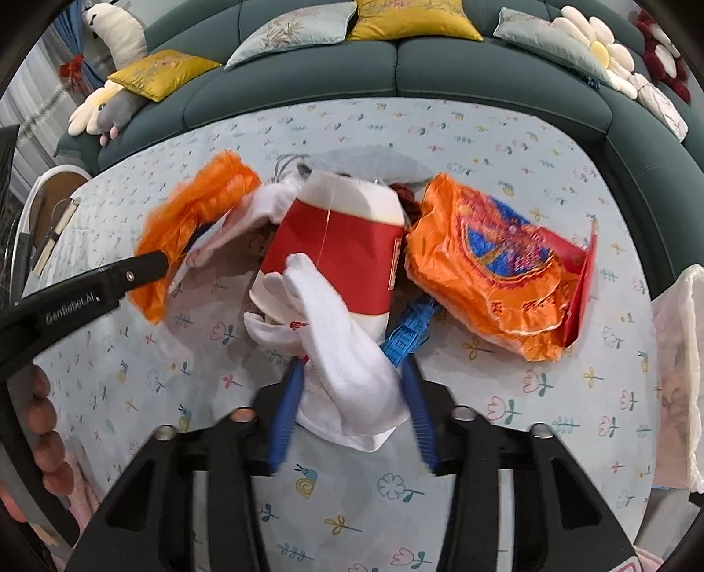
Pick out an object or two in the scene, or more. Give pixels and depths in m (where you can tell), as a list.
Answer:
- orange snack bag [492,263]: 0.147 m
- white-lined trash bin [678,374]
- red-and-white paper cup [347,251]: 0.136 m
- red packet [580,263]
- white glove [347,357]: 0.104 m

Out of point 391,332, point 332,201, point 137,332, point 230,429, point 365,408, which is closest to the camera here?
point 230,429

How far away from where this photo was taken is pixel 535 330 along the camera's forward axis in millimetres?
115

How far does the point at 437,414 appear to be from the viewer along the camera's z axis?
3.05 inches

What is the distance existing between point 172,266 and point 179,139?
36.3cm

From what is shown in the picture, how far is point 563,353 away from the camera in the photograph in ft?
0.459

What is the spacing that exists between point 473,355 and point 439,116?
0.274m

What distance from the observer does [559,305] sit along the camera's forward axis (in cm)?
11.8

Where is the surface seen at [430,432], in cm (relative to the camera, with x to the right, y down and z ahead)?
(2.3, 4.1, 7.2)

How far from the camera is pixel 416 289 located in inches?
6.80

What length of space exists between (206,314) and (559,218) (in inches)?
12.06

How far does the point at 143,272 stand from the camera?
0.126 meters

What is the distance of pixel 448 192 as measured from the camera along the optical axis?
5.87 inches

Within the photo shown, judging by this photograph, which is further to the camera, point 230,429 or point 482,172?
point 482,172

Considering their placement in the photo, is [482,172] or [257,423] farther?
[482,172]

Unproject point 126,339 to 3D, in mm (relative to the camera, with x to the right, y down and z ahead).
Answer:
(-217, 42, 190)

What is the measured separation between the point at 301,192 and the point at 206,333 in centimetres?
12.6

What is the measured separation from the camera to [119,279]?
107 mm
